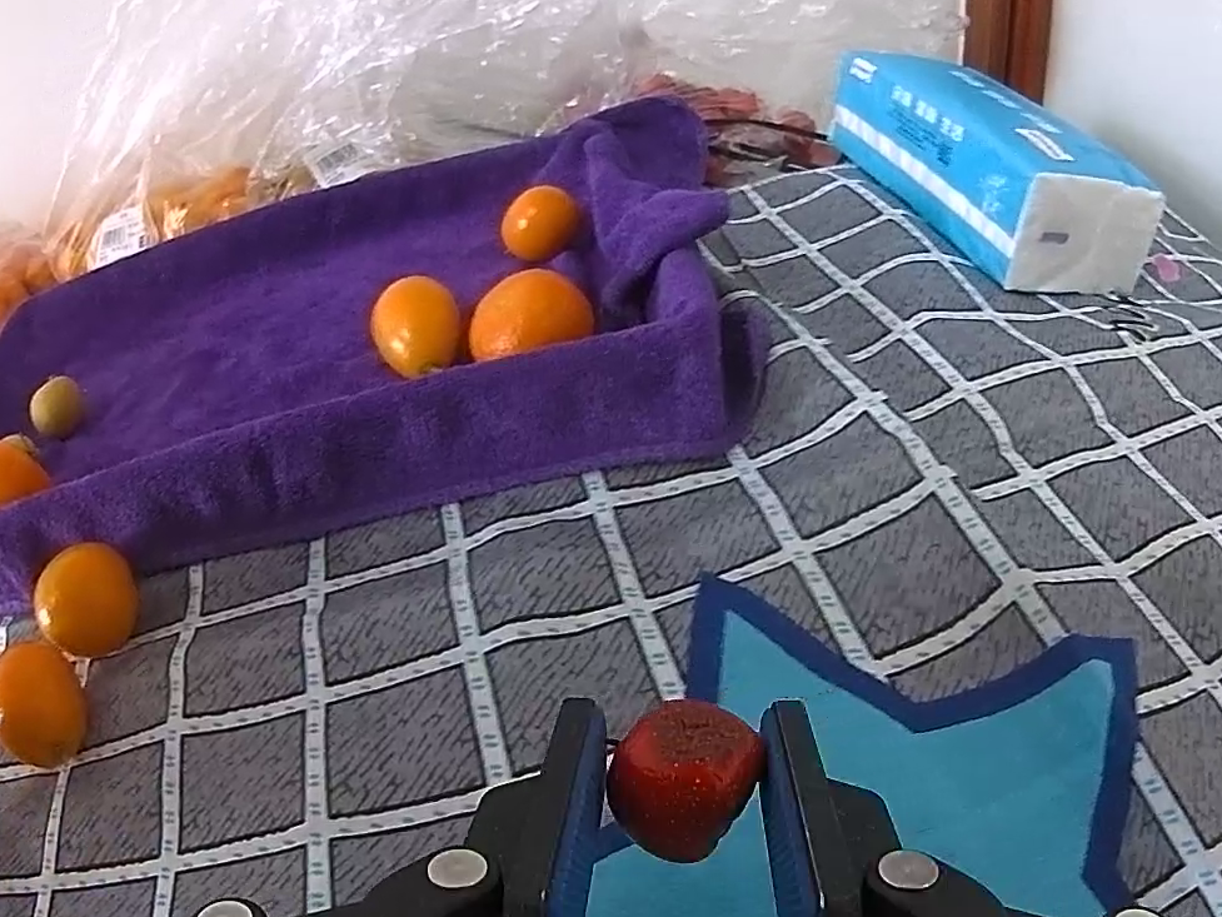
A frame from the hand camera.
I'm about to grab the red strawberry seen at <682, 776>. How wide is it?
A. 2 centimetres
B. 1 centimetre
A
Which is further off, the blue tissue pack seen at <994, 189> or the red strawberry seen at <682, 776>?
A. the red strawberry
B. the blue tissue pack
B
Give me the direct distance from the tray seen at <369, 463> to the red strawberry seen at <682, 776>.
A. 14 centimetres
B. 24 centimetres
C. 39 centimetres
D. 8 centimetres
A
